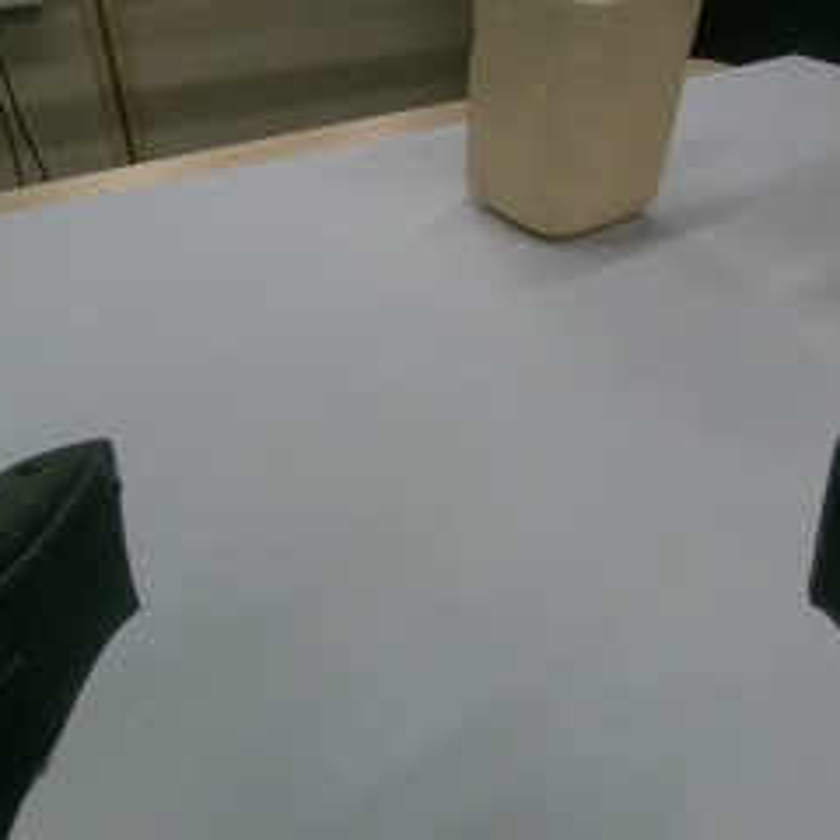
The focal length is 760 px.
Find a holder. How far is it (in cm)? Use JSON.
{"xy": [572, 106], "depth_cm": 32.7}
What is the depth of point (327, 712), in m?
0.182
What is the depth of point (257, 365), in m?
0.292
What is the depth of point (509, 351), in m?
0.301
